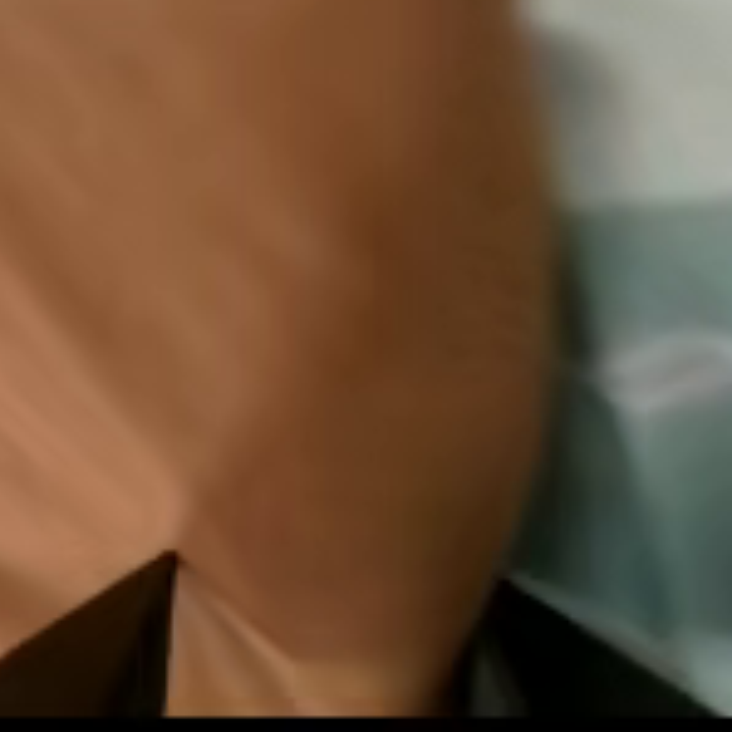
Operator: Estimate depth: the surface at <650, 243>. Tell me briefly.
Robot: 121 mm.
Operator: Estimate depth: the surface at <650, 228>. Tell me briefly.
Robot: 120 mm.
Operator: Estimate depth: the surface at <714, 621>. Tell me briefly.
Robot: 142 mm.
